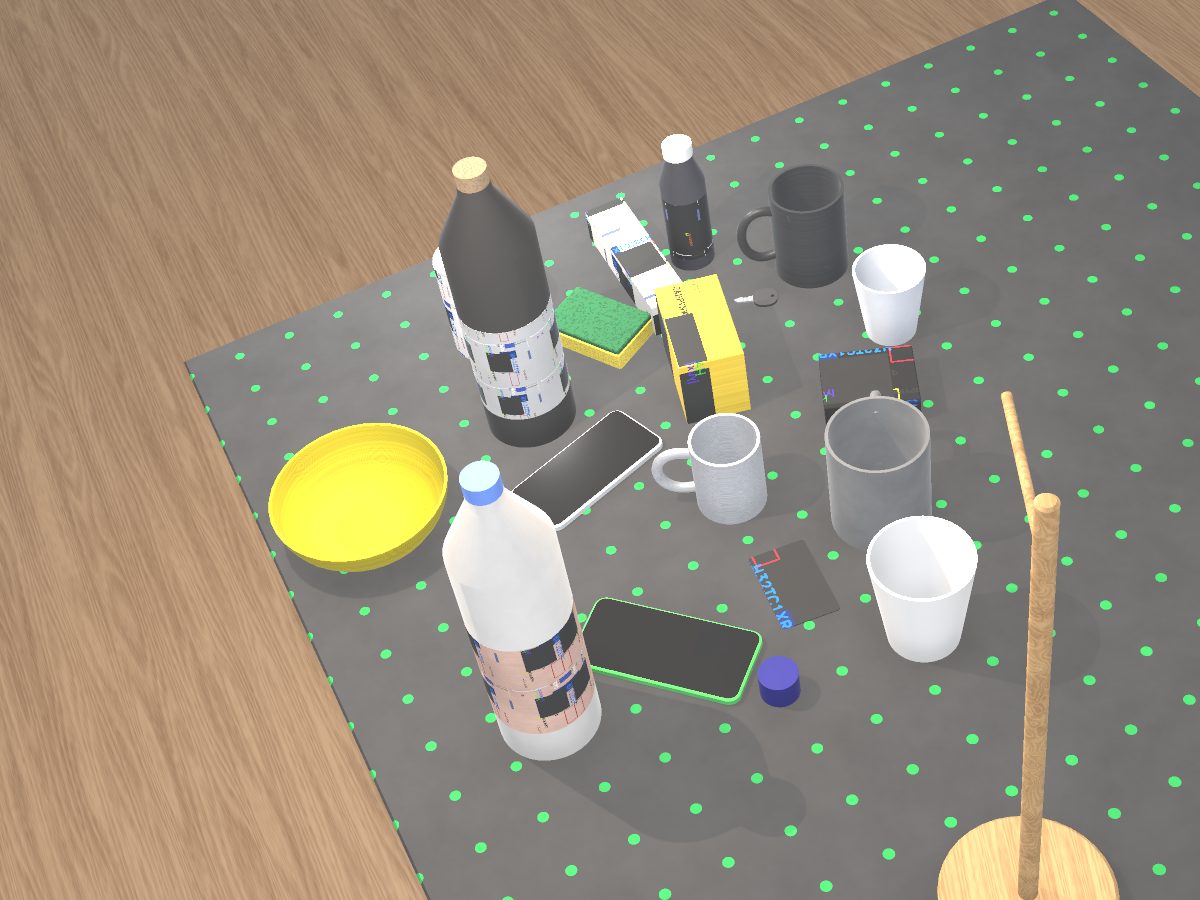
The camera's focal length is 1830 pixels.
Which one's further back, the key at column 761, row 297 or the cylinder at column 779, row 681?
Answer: the key
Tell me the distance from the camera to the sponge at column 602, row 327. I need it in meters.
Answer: about 1.83 m
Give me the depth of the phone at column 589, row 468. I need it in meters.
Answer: about 1.73 m
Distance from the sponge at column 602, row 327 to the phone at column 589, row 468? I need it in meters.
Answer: about 0.17 m
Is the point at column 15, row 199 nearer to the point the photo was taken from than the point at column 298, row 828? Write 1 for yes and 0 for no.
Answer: 0
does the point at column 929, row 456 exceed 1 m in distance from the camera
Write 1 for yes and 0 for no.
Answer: 1
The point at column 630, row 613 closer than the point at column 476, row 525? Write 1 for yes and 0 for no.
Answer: 0
